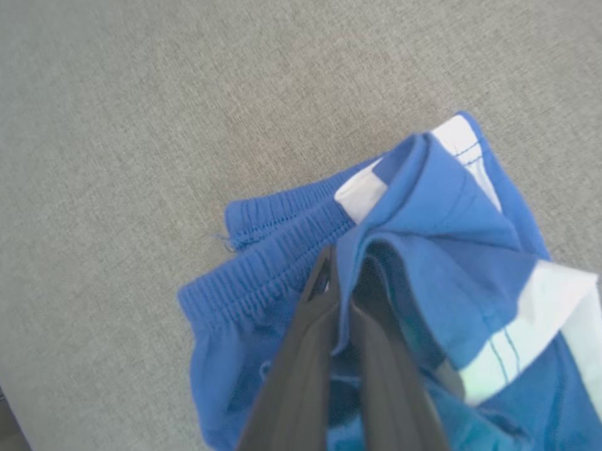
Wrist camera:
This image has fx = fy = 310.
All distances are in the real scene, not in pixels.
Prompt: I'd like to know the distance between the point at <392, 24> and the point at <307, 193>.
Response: 101 millimetres

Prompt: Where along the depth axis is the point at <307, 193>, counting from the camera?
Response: 141 millimetres

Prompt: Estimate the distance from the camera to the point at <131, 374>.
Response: 164 millimetres

